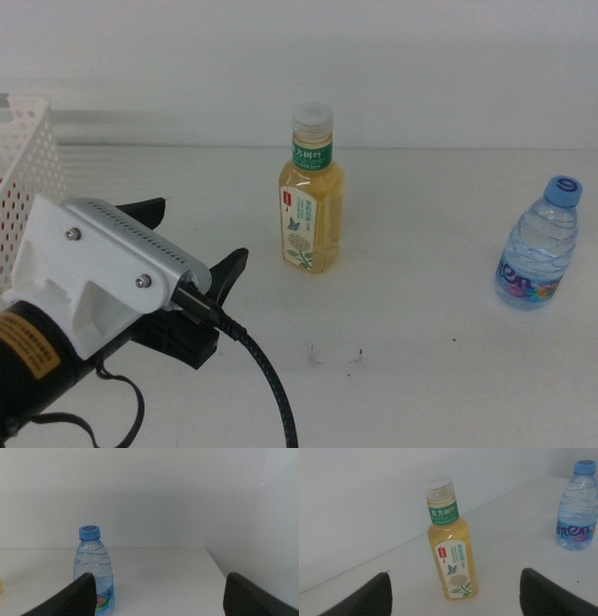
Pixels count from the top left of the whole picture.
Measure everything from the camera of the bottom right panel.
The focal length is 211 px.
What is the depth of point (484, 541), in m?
0.49
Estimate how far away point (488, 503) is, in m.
0.64
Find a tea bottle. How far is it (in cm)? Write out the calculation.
Pixel: (449, 543)
Opposite edges: (429, 541), (469, 535)
Apparent size = √((469 - 429)² + (541 - 535)²) = 40 px
Actual size ≈ 5.7 cm
Depth = focal length × actual size / apparent size = 211 × 5.7 / 40 = 30.1 cm
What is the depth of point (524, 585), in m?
0.11
